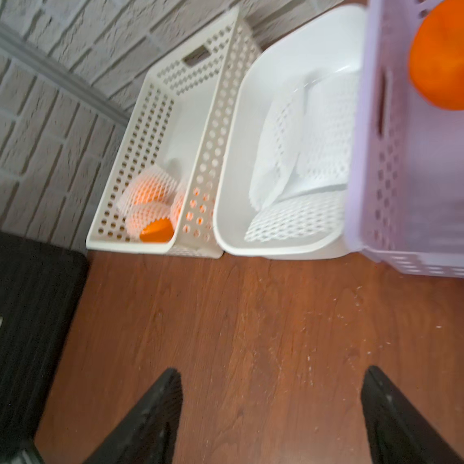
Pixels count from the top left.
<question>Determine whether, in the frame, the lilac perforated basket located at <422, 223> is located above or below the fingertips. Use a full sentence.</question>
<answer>In the frame, the lilac perforated basket located at <422, 223> is above the fingertips.</answer>
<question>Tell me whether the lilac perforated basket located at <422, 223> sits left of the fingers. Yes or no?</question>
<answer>No</answer>
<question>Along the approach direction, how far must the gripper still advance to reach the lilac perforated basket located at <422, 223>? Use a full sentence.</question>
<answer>The approach-axis offset between the TCP and the lilac perforated basket located at <422, 223> is 14.0 cm.</answer>
